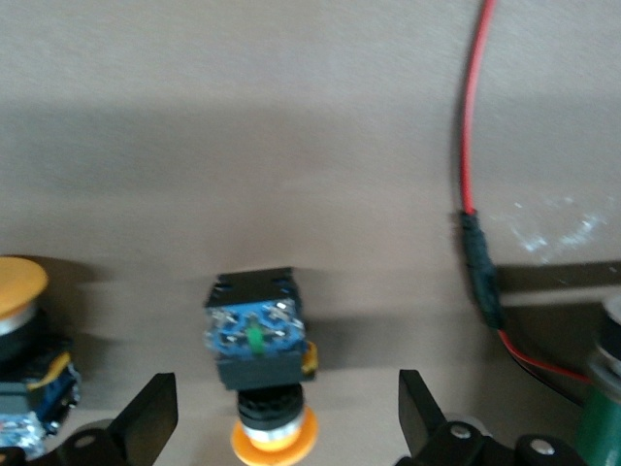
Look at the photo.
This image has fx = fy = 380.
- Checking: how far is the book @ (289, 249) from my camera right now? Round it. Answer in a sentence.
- I can't spot any book.
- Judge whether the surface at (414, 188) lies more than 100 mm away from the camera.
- yep
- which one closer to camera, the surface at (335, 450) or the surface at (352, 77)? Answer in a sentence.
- The nearer one is the surface at (352, 77).
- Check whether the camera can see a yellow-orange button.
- yep
